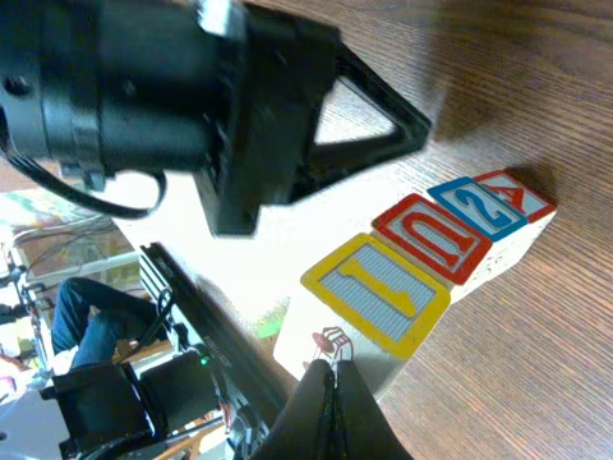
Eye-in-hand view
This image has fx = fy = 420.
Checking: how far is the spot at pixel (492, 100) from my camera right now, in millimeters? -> 171 mm.
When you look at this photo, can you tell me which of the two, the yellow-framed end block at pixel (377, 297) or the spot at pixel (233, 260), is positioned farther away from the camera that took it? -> The spot at pixel (233, 260).
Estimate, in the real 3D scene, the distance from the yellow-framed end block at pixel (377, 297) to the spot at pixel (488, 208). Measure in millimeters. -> 64 mm.
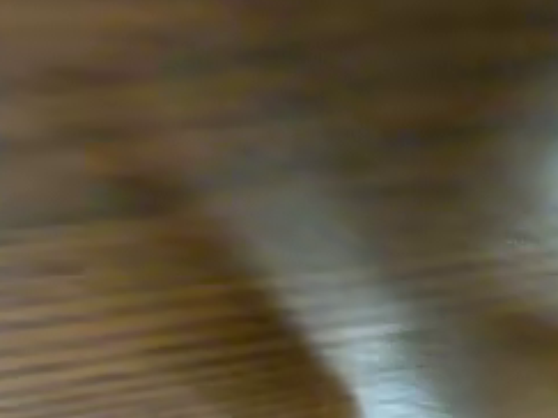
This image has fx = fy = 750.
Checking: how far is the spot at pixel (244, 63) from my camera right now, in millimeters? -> 71 mm.
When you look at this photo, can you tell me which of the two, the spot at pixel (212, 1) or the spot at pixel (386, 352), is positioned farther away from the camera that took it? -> The spot at pixel (386, 352).
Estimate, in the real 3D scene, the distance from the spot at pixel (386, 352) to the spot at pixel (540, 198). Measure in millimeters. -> 27 mm.
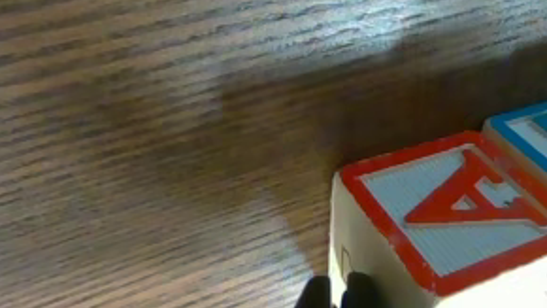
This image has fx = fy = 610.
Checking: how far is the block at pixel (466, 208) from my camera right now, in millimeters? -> 90 mm.
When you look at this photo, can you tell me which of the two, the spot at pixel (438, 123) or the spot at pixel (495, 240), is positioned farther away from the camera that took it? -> The spot at pixel (438, 123).
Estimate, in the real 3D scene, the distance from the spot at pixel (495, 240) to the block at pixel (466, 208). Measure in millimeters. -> 7 mm.
